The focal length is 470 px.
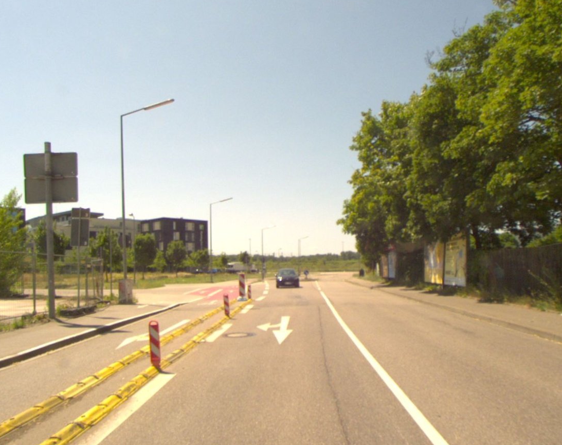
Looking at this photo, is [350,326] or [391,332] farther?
[350,326]

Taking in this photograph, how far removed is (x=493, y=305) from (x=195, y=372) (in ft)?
41.8

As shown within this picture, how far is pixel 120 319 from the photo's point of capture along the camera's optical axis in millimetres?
14906

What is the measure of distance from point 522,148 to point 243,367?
11658 mm

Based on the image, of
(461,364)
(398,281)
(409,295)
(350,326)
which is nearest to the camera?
(461,364)

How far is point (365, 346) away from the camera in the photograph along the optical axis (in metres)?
9.35

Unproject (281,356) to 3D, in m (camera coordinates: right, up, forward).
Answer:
(0.01, -2.50, 8.49)

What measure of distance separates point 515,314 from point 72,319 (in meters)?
13.4

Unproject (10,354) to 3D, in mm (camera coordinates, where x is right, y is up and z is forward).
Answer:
(-5351, -2644, 9134)

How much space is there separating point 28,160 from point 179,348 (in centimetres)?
812

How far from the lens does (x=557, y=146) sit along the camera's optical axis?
510 inches

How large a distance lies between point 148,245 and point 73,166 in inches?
2286

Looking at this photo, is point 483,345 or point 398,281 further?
point 398,281

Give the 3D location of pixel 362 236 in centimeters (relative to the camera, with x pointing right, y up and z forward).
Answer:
(622, -119, 3559)

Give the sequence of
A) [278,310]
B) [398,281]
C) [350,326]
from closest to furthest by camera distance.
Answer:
1. [350,326]
2. [278,310]
3. [398,281]

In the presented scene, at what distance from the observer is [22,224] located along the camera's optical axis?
2939 centimetres

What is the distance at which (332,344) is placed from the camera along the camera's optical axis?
31.6ft

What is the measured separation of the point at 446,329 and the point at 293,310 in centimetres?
680

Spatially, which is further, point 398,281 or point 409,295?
point 398,281

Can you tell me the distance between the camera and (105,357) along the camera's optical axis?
30.1 feet

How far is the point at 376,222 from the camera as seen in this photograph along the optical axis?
32.5 metres

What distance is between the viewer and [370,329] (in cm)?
1173

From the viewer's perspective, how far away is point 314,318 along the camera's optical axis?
46.8 ft
